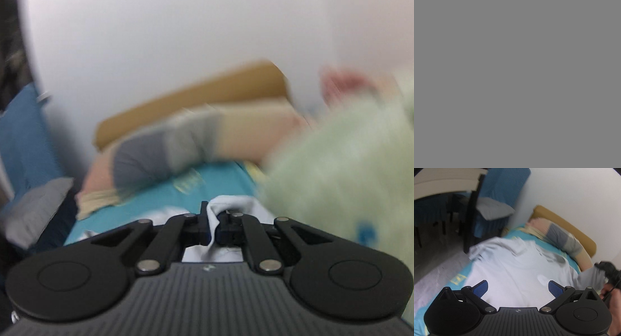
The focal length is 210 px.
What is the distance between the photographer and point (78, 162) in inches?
39.80

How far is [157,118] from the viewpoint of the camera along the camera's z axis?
0.771 meters

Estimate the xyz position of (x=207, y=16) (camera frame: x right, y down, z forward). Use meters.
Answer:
(0.000, -0.660, 0.734)

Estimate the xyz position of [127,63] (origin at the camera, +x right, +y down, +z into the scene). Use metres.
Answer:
(-0.364, -0.471, 0.813)

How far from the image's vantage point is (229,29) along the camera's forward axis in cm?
76.5

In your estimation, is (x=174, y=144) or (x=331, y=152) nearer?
(x=331, y=152)

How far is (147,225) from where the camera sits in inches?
3.28

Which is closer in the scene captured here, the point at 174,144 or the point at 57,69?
the point at 174,144

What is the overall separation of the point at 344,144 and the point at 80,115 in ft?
3.597

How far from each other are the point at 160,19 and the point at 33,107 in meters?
0.704

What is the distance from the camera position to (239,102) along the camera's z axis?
771 millimetres

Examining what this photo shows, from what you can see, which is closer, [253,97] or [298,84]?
[253,97]

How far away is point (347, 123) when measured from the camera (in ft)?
0.668

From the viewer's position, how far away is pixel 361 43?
22.73 inches

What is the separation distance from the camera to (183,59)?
0.818 m

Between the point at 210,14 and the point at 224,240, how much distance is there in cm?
94.9

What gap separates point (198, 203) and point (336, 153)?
286 millimetres

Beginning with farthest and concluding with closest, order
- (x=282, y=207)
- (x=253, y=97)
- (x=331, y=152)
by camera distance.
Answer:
(x=253, y=97), (x=282, y=207), (x=331, y=152)

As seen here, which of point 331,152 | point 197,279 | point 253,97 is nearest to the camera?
point 197,279

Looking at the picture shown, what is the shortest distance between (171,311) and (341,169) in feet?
0.672

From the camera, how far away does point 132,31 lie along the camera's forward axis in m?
0.750

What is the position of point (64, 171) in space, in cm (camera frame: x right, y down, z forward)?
(-68.0, 2.6, 82.8)

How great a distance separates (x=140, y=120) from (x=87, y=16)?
0.638m
